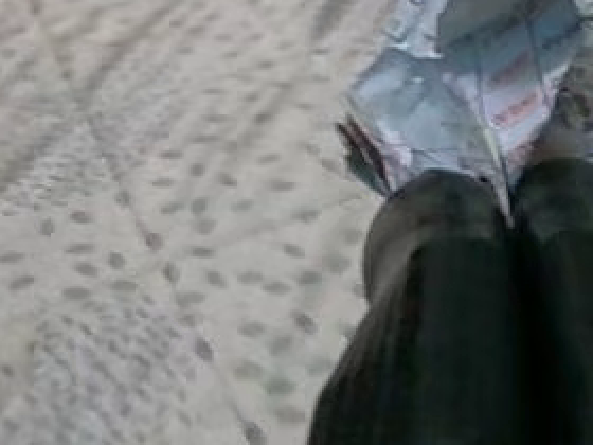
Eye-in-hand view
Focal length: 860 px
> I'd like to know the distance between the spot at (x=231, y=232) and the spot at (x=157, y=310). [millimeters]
40mm
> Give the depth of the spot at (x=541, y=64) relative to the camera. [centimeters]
10.3cm
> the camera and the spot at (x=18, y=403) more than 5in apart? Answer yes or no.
yes
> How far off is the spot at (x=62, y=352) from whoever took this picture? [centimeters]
28.4cm
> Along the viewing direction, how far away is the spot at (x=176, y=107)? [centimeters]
37.9cm
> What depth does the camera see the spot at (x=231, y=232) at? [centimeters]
31.6cm
